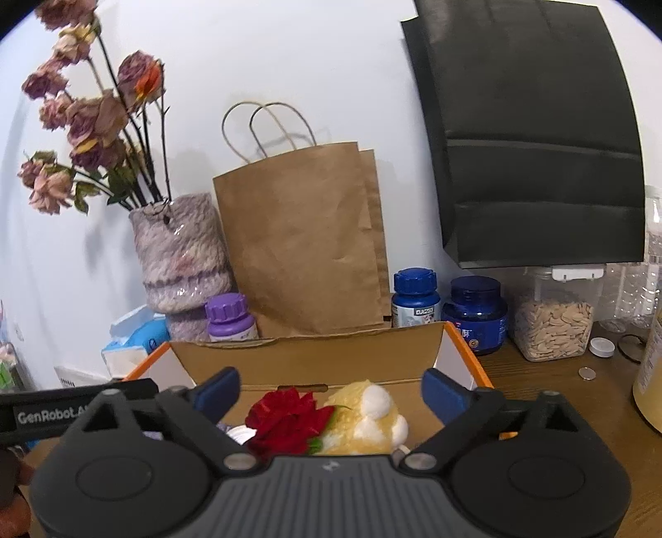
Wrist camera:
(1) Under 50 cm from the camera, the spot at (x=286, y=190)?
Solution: Yes
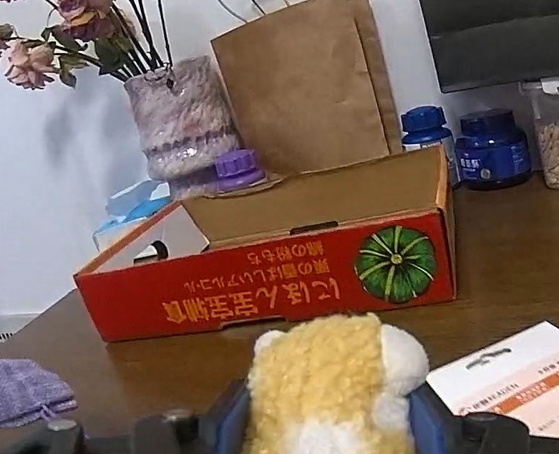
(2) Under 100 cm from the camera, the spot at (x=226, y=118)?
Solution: Yes
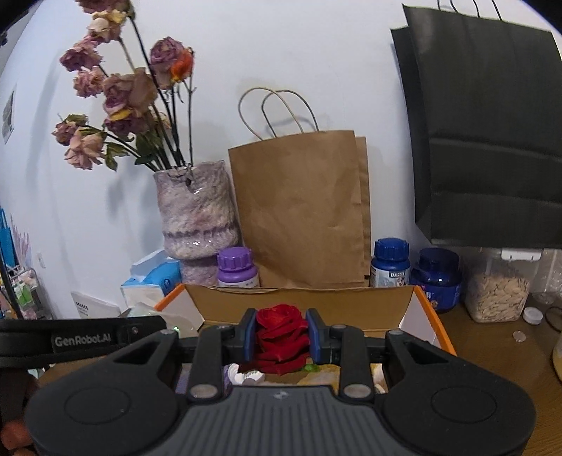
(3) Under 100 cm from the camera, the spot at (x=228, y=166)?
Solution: Yes
